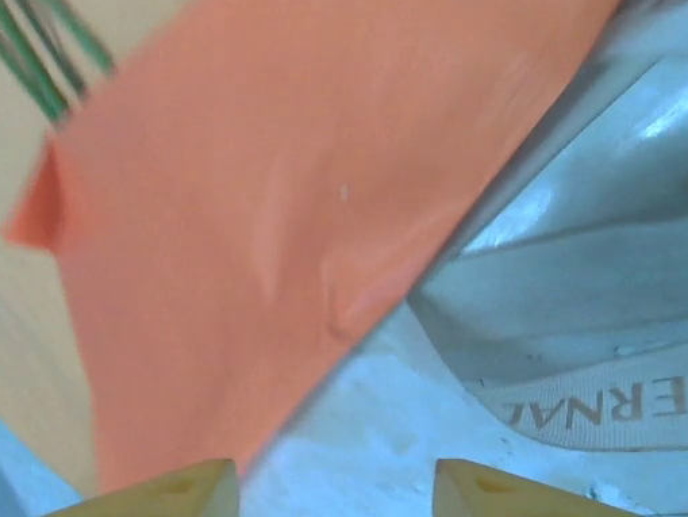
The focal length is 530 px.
How far off is pixel <246, 214> from whoever took this picture? Measure in centimeters. Answer in JSON.
Answer: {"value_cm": 19.0}
How far off is pixel <371, 72> from whoever took this picture? Measure in centimeters. Answer in JSON.
Answer: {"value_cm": 14.3}
How far off is pixel <353, 18> from whoever took this picture? Measure in centimeters. Answer in JSON.
Answer: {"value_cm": 14.2}
How far off is pixel <439, 263> from whoever took this picture? Measure in centimeters. Answer in JSON.
Answer: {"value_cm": 14.9}
How far off is pixel <115, 395> from whoever took this picture? Measure in centimeters. Answer in JSON.
Answer: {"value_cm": 31.3}
How far off is pixel <245, 153> from whoever took this picture? Measure in centimeters. Answer in JSON.
Answer: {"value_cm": 18.1}
Tell me the distance between the camera and pixel <423, 414>. Measure in centimeters. Answer in JSON.
Answer: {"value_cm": 17.0}
